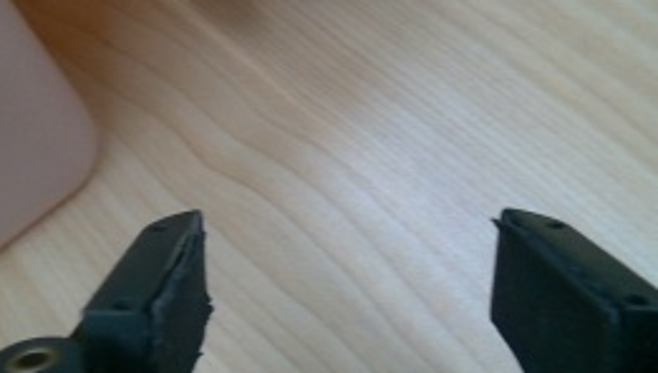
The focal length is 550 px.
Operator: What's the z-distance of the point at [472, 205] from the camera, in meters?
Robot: Roughly 0.183m.
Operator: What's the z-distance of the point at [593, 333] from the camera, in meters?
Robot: Roughly 0.073m.
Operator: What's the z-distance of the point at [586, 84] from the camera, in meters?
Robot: Roughly 0.203m.
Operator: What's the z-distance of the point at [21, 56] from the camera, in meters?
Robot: Roughly 0.140m.
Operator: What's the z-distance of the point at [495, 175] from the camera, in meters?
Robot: Roughly 0.188m.
